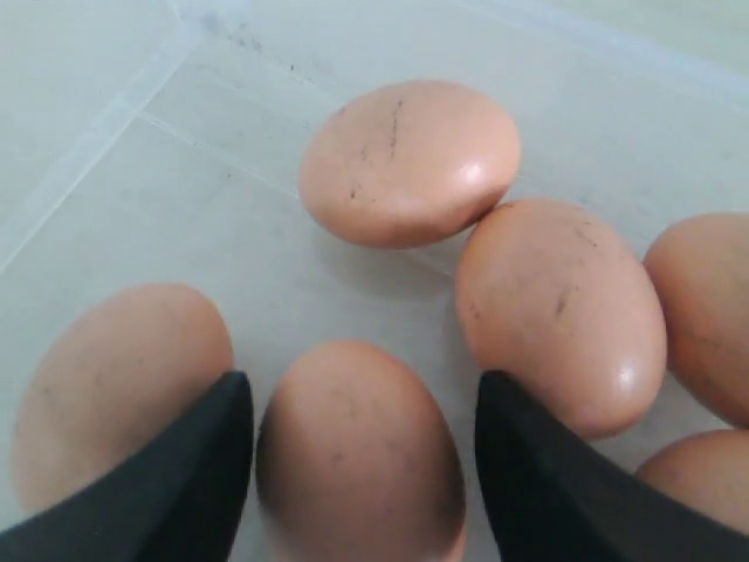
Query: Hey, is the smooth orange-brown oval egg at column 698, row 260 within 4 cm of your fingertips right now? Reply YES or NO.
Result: NO
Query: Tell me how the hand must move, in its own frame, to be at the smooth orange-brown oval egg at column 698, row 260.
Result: right 6.9 cm, then up 2.8 cm, then forward 1.2 cm
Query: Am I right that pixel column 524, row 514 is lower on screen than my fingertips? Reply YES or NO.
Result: YES
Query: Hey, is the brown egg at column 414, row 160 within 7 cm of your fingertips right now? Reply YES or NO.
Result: YES
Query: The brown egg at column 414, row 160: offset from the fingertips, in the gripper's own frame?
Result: right 1.0 cm, then up 4.6 cm, then forward 2.8 cm
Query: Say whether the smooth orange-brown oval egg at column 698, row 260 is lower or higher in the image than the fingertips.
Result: higher
